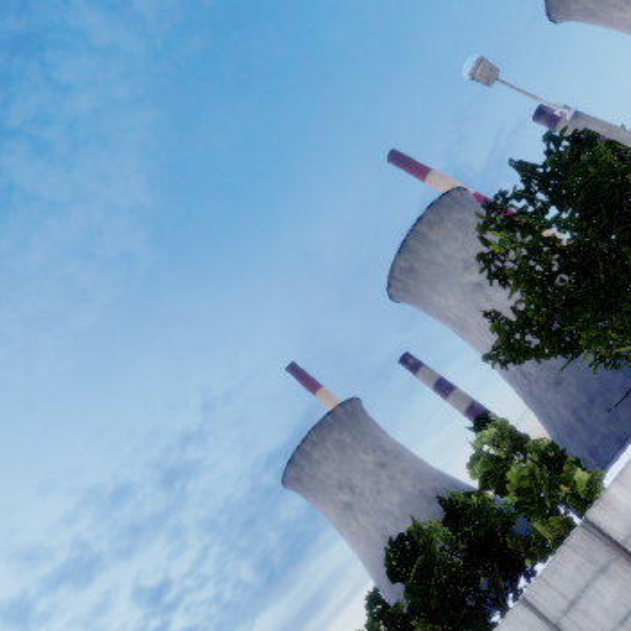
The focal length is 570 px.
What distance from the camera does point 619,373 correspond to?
77530mm

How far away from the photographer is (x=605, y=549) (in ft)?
47.1

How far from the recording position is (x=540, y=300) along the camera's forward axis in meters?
14.5

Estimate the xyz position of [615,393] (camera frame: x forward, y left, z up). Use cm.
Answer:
(7749, -3976, -980)

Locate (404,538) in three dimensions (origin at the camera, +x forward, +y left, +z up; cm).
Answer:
(2360, -354, -868)

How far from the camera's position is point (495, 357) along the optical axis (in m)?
19.8

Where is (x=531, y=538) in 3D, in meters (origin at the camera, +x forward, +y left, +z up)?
(19.86, -7.20, -7.28)

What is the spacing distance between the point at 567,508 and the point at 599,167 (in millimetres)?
11696

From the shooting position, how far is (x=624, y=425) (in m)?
76.4

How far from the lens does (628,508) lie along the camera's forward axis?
1403 centimetres

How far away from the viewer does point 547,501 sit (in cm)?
1980

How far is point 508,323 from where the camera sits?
18.9m

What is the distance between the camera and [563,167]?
55.3ft

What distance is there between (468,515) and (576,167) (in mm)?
13775

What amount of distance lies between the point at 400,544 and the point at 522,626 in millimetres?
7937
